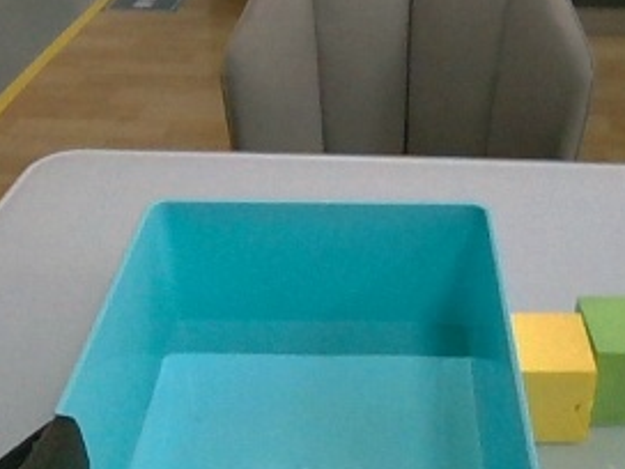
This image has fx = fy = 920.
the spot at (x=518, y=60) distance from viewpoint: 1005 millimetres
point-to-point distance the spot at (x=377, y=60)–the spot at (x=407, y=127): 87 millimetres
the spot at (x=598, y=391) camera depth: 565 millimetres
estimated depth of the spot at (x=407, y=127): 1074 millimetres
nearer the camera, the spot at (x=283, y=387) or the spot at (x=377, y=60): the spot at (x=283, y=387)
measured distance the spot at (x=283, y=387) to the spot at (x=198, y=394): 57 millimetres
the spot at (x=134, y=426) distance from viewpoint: 579 millimetres
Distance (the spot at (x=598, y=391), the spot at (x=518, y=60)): 529 millimetres
